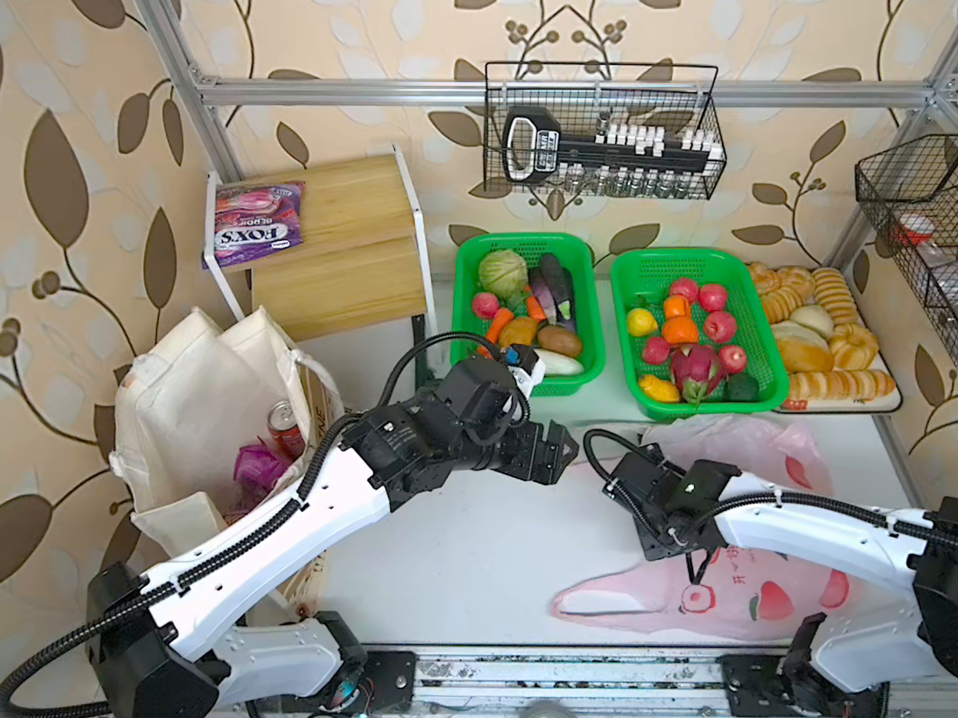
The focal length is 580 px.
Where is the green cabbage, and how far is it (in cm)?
(504, 271), 111.7 cm
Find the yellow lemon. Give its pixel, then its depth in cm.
(640, 322), 109.1 cm
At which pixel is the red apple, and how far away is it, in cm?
(721, 328), 106.9 cm
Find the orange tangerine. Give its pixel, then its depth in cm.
(680, 329), 106.2 cm
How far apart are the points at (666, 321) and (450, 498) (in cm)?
50.6
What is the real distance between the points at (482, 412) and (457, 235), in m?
0.693
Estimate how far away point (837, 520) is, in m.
0.506
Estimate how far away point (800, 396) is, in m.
1.017
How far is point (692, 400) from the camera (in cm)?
90.3
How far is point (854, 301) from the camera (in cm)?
114.8
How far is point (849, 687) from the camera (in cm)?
61.3
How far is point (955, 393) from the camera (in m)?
0.915
